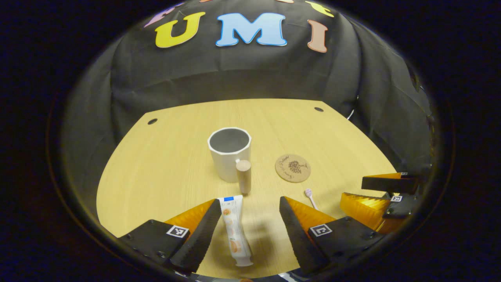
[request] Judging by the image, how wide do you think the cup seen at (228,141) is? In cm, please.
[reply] 6.7
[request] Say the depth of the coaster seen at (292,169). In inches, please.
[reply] 11.7
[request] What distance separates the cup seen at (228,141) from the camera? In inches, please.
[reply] 10.7
